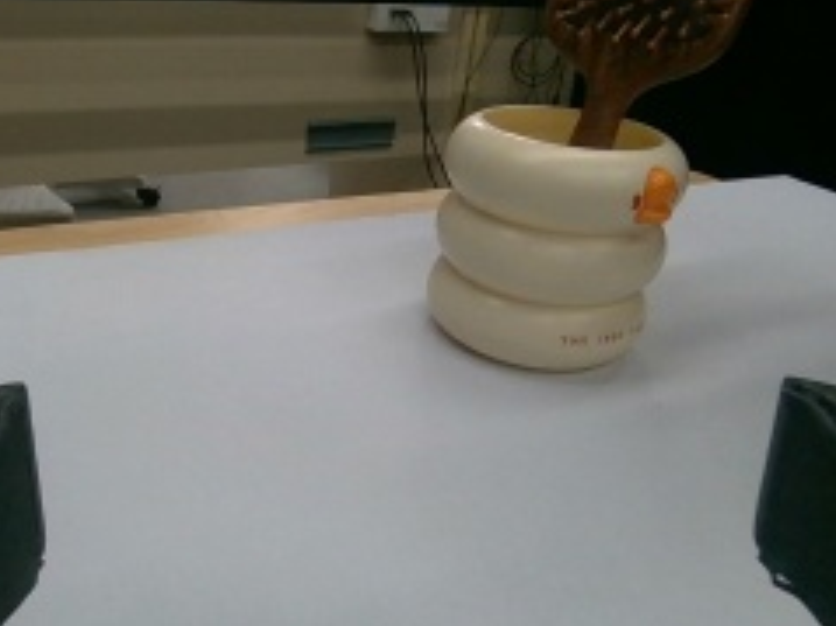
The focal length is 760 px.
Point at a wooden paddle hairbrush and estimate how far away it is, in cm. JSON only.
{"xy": [645, 1], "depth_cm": 30.4}
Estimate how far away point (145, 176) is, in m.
1.495
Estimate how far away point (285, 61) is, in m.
1.482
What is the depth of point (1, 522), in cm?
7.9
